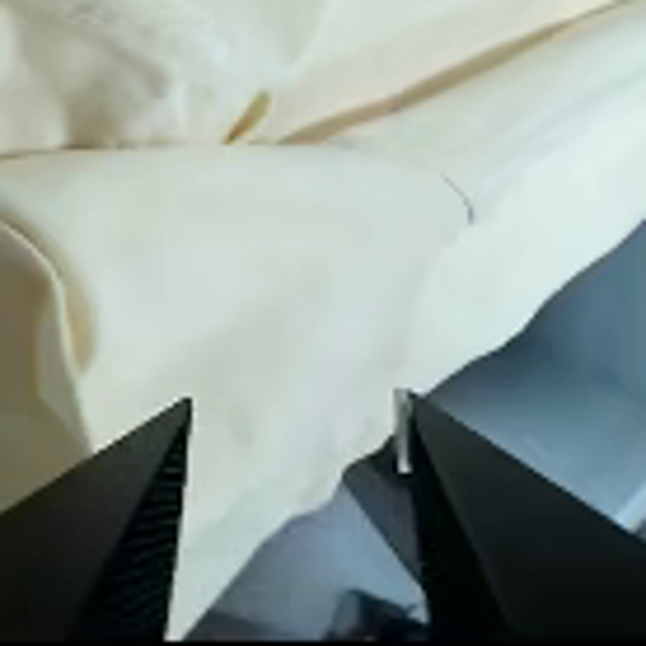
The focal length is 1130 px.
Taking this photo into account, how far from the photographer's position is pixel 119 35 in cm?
23.5

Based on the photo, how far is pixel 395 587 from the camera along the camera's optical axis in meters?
0.490

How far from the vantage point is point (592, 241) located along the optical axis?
1.585 ft

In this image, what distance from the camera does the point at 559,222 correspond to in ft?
1.483

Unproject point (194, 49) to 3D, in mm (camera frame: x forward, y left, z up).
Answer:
(247, 29, 61)

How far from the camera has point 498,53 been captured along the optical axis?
38.5 cm

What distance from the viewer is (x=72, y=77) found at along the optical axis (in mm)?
235

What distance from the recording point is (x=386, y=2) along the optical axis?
314 millimetres

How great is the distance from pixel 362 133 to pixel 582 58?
5.00 inches

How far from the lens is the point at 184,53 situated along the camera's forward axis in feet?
0.805

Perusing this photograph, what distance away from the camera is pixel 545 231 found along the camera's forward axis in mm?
444

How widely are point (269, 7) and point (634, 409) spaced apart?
553 millimetres

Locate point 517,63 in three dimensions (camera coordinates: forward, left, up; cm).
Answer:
(38.2, -6.6, 8.9)

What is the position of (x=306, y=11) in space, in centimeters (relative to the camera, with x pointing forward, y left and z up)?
(28.5, 0.4, 8.0)

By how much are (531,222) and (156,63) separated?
0.223m
